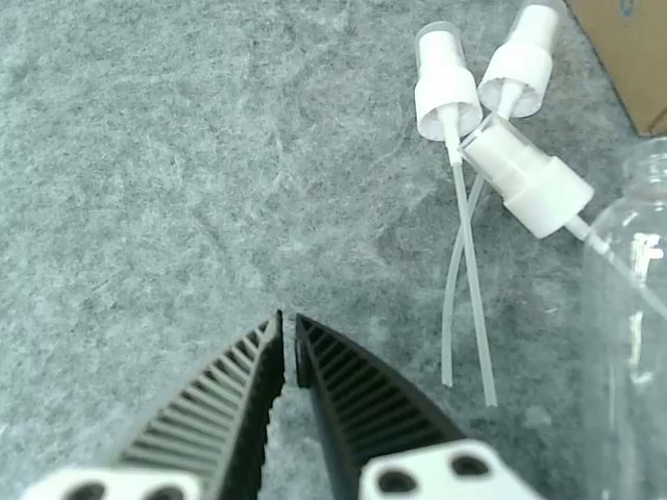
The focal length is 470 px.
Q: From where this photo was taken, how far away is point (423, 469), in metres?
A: 0.074 metres
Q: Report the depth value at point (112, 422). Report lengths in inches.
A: 6.7 inches
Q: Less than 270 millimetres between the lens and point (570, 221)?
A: yes
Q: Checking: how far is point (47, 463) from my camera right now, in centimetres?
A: 17.0 centimetres
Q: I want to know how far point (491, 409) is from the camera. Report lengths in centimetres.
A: 14.9 centimetres
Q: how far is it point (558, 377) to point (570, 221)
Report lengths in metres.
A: 0.050 metres
